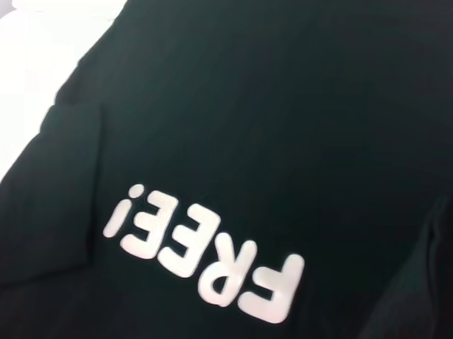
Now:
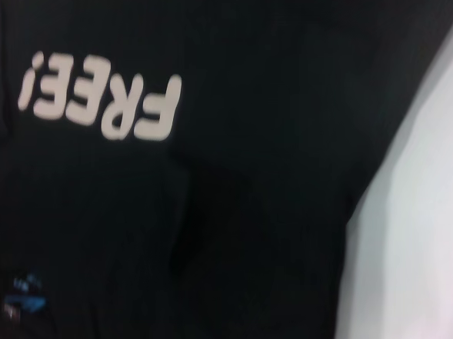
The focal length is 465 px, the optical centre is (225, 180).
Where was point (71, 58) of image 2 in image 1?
[174, 200]
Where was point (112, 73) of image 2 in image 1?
[220, 230]
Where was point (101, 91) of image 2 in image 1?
[204, 245]
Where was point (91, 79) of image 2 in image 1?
[194, 229]
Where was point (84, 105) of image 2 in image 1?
[182, 254]
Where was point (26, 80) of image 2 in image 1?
[119, 209]
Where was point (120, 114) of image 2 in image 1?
[224, 277]
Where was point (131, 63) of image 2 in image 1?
[243, 224]
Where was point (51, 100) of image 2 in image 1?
[144, 237]
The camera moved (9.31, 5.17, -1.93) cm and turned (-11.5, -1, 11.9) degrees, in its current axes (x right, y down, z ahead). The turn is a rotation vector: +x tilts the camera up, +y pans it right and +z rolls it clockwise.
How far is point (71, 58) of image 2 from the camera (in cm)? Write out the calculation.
Same point in image 1: (174, 200)
Lens distortion: small
With the camera's turn undone = (174, 200) rotated by (11.5, 1, -11.9) degrees = (177, 116)
Disparity in x = 177 - 71 = 106 px
Pixels from centre = 177 - 225 = -48 px
Depth = (focal length * move right - pixels from centre * move ahead) / disparity = (465 * 9.31 - (-48) * (-1.93)) / 106 = (4329.15 - 92.64) / 106 = 4236.51 / 106 = 40.0 cm
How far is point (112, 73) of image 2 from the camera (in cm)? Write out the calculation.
Same point in image 1: (220, 230)
Lens distortion: small
With the camera's turn undone = (220, 230) rotated by (11.5, 1, -11.9) degrees = (229, 136)
Disparity in x = 229 - 112 = 117 px
Pixels from centre = 229 - 225 = 4 px
Depth = (focal length * move right - pixels from centre * move ahead) / disparity = (465 * 9.31 - 4 * (-1.93)) / 117 = (4329.15 - (-7.72)) / 117 = 4336.87 / 117 = 37.1 cm
